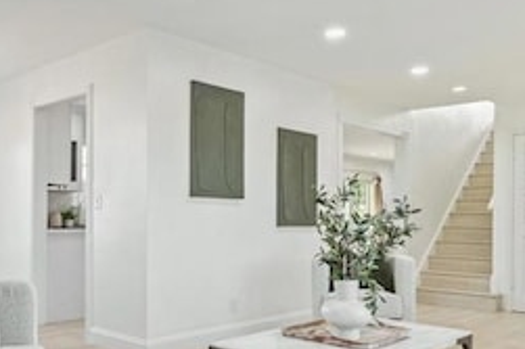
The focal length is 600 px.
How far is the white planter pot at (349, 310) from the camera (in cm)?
297.9
